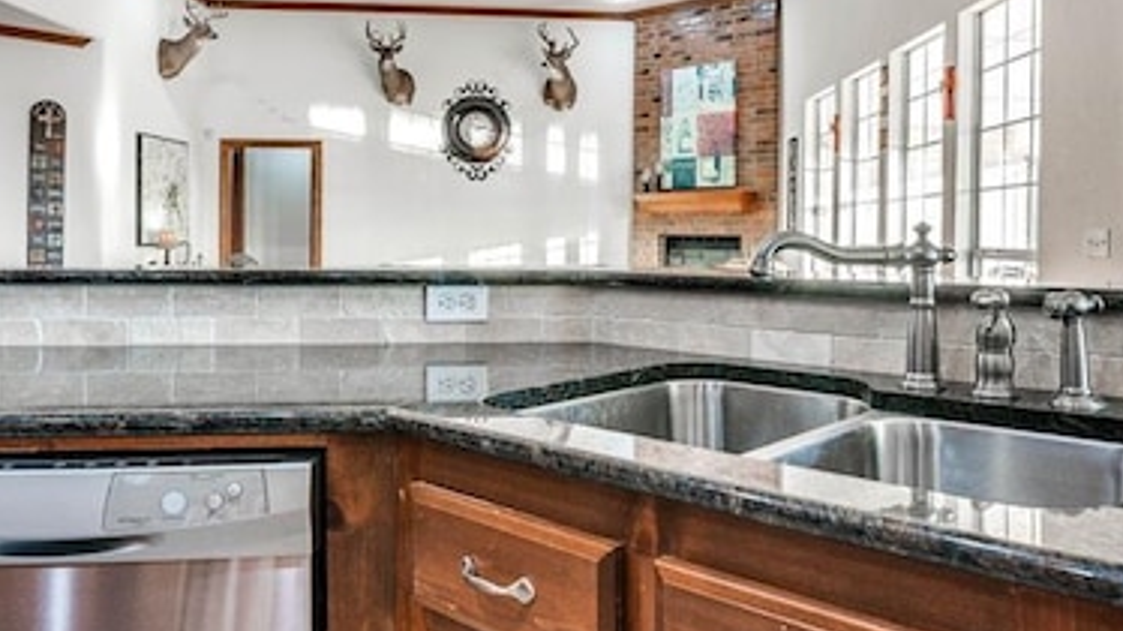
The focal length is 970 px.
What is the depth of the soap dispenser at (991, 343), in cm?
144.9
